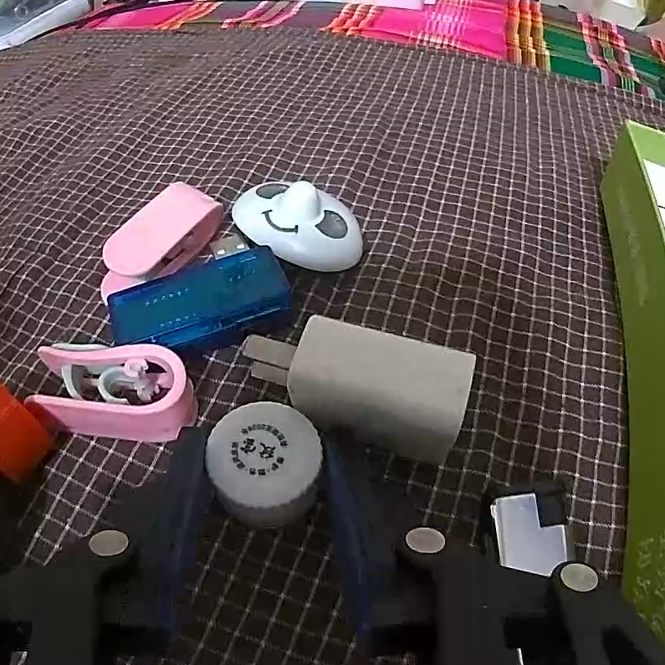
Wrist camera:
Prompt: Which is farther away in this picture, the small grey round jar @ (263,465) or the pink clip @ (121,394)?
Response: The pink clip is the farther one.

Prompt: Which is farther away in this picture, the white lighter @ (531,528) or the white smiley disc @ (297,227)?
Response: The white smiley disc is the farther one.

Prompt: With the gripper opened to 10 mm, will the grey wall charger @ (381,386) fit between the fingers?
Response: No

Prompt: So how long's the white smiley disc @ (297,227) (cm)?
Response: It's about 4.3 cm long.

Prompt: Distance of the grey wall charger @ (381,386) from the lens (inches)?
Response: Maybe 4.1 in.

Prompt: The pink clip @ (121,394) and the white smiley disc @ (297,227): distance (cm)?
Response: Just about 7.1 cm.

